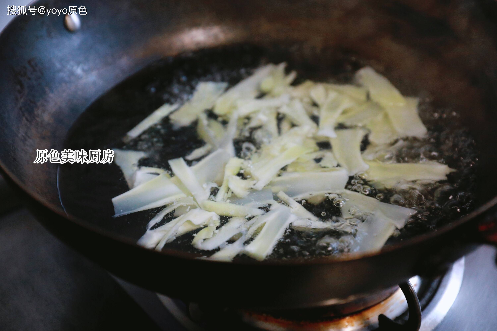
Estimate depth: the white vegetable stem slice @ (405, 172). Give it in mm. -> about 330 mm
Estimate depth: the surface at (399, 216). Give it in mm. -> about 306 mm
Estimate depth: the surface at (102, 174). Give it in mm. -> about 344 mm
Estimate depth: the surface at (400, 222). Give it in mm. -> about 303 mm
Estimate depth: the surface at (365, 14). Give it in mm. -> about 419 mm
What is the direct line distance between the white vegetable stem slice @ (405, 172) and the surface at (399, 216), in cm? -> about 3.5 cm
